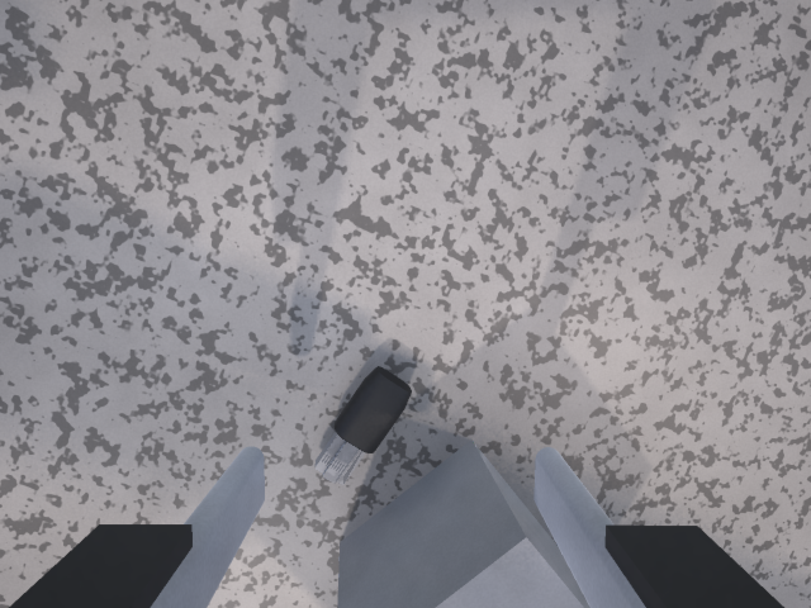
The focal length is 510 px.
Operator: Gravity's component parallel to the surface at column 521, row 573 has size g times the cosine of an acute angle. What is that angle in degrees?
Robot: 90
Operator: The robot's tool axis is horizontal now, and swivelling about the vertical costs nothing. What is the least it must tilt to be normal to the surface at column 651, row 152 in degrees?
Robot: 90
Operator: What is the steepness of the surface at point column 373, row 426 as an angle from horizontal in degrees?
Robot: 1
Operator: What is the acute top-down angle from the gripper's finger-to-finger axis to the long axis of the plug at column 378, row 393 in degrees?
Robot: 56
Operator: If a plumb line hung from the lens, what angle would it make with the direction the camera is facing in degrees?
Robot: 11
